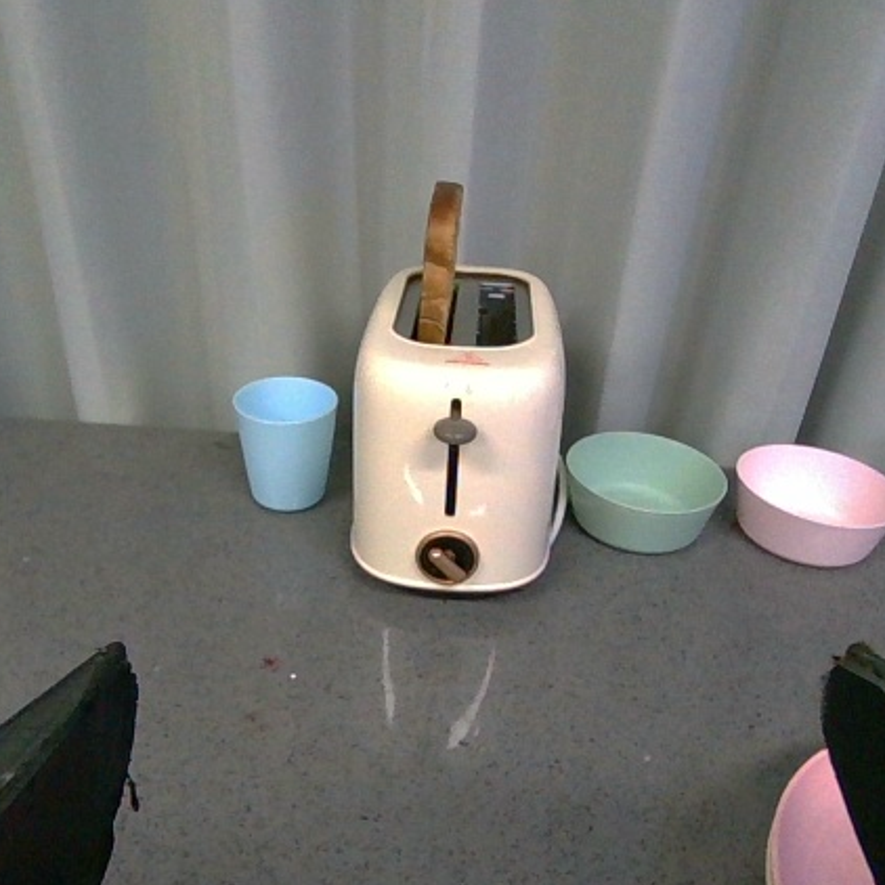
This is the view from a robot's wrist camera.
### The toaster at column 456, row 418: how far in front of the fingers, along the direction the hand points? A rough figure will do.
35cm from the fingertips.

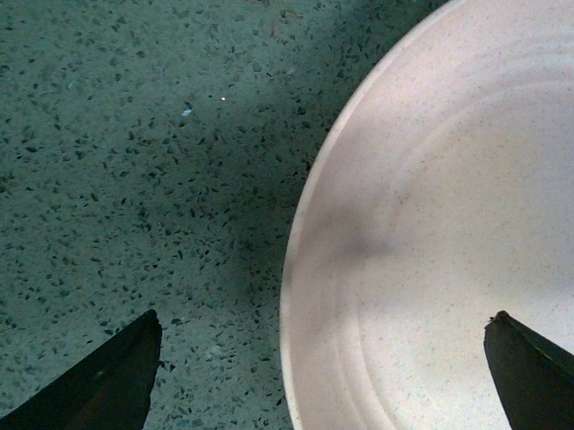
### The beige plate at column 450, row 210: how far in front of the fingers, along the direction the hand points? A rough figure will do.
5cm from the fingertips.

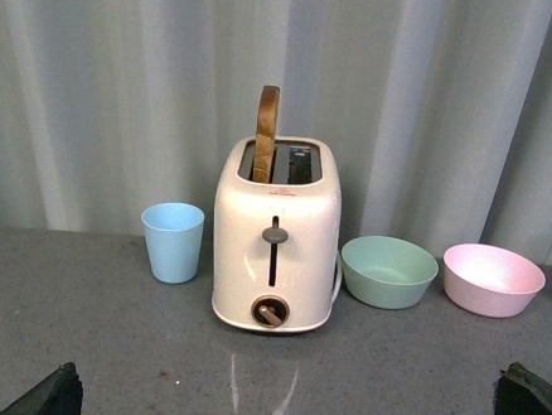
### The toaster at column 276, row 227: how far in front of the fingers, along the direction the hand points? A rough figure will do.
35cm from the fingertips.

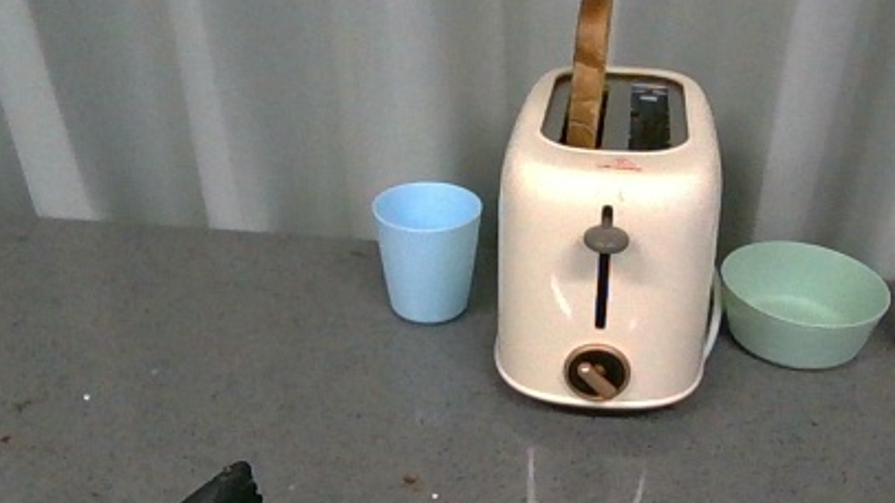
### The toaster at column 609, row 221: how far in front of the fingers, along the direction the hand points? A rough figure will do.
35cm from the fingertips.

